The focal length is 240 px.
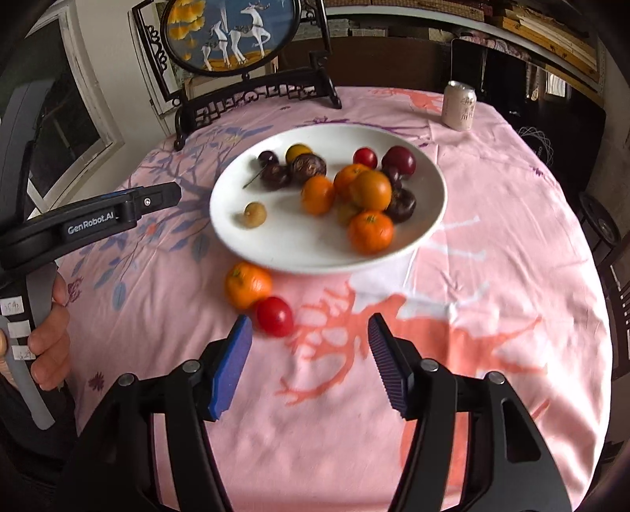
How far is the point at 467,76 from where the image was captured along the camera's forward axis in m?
1.696

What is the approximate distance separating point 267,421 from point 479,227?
0.270m

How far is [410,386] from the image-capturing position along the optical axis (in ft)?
0.222

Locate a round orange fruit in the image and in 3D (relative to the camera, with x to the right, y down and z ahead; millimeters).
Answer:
[371, 190], at (50, -56, 193)

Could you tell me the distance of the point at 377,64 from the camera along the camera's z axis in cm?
81.5

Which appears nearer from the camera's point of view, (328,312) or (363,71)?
(328,312)

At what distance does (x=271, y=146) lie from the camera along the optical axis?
0.313 m

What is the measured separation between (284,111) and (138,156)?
3.702 ft

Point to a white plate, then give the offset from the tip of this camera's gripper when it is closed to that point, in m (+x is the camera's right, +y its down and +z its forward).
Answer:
(291, 240), offset (-0.021, -0.053, 0.105)

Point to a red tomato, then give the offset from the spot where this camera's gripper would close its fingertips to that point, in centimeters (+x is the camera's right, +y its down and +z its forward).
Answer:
[275,316], offset (-2.8, 0.6, 4.1)

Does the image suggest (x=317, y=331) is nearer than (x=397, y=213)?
Yes

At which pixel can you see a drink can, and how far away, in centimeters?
[458,105], 31.3 centimeters

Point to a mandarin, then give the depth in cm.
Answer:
[248, 285], 18.0 cm

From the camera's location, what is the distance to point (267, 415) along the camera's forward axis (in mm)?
148

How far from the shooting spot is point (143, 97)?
0.926 meters

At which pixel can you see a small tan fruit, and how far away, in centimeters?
(254, 214), 23.7 centimeters

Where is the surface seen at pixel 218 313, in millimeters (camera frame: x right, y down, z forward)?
(-84, 51, 203)

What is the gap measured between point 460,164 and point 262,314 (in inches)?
12.61

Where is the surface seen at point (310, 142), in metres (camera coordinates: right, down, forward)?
(-0.003, -0.164, 0.320)

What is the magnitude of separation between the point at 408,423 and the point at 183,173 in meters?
0.474

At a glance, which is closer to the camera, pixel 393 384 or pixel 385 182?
pixel 393 384

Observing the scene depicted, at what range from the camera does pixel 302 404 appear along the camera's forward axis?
0.151 meters

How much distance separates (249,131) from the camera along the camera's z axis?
418 mm
